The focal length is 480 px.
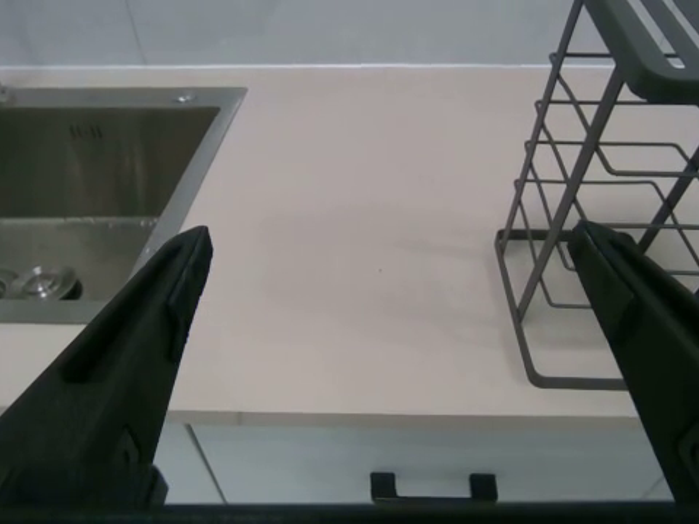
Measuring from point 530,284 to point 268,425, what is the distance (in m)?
0.194

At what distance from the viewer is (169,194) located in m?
0.676

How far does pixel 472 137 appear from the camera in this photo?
56.6 cm

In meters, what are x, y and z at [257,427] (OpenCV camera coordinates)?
(-0.059, 0.107, 0.307)

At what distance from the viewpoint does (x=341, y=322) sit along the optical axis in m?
0.358

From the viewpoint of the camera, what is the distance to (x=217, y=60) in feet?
2.406

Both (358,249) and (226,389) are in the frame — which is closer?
(226,389)

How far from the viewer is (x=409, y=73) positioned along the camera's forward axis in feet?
2.336

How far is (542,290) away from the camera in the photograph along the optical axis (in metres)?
0.369

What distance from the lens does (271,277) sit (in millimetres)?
394

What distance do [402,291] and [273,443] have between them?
0.151 metres

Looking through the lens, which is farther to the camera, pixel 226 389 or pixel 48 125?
pixel 48 125

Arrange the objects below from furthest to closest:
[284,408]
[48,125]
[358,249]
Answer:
[48,125] > [358,249] > [284,408]

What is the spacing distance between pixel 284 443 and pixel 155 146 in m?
0.462

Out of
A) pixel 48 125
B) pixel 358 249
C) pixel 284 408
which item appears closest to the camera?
pixel 284 408

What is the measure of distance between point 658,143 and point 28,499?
60.0cm

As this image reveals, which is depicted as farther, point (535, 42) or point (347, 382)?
point (535, 42)

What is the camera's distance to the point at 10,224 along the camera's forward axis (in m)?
0.698

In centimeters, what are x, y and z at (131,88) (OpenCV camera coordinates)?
(-30.1, -24.1, 67.0)

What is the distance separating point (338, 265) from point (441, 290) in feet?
0.289

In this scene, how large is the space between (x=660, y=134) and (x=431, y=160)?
0.296 meters

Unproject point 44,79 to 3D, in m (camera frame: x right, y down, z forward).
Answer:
(-0.443, -0.265, 0.705)

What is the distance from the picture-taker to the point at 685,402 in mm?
83
